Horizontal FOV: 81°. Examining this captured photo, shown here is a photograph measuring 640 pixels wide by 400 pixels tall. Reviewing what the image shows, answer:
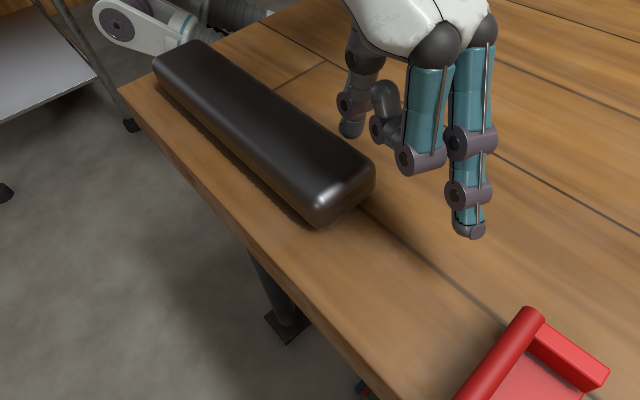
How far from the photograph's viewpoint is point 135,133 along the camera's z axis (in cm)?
163.2

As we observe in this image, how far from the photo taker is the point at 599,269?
269 mm

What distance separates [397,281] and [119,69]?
2147 millimetres

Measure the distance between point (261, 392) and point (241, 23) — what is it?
3.253 feet

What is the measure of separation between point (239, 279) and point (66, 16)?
104.9 cm

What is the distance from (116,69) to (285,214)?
2.06m

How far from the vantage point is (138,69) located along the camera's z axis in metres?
1.95

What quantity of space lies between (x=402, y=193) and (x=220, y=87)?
0.682 ft

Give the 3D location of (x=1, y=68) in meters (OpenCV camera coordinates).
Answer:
(-1.307, -0.540, 1.546)

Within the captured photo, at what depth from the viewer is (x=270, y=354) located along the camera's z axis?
3.322 ft

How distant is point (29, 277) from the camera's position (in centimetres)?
122.7

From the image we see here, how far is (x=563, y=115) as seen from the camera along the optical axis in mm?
368

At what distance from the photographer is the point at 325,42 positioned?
487 millimetres

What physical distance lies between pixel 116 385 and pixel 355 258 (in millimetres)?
1009

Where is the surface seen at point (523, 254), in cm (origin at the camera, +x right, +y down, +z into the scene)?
(15.2, 4.1, 28.1)

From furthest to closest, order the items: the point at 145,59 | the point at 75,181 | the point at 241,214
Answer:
the point at 145,59 > the point at 75,181 > the point at 241,214

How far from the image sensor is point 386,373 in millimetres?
239

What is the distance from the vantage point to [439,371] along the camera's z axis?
9.34 inches

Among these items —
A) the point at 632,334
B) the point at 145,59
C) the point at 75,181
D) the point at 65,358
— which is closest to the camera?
the point at 632,334

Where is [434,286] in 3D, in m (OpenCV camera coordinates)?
(0.083, 0.062, 0.272)

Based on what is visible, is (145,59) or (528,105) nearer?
(528,105)

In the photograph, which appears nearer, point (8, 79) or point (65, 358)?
point (65, 358)

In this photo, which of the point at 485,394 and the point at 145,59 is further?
the point at 145,59
